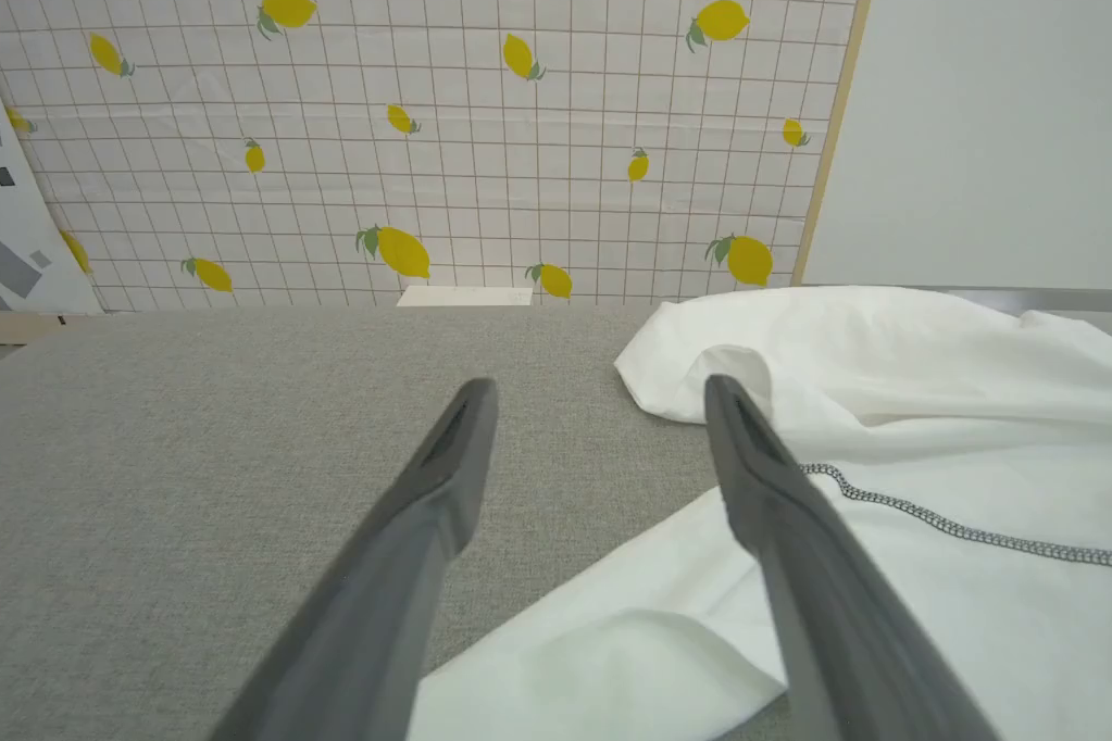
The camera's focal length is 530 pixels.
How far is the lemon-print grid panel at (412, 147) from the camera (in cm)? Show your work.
Actual size ≈ 125.7 cm
Edge pixels: (21, 147), (824, 147)
Apparent size = 824 - 21 = 803 px
Depth = focal length * actual size / apparent size = 530 * 125.7 / 803 = 83.0 cm
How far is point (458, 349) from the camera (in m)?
0.35
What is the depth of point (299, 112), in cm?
78.7
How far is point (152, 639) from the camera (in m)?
0.18
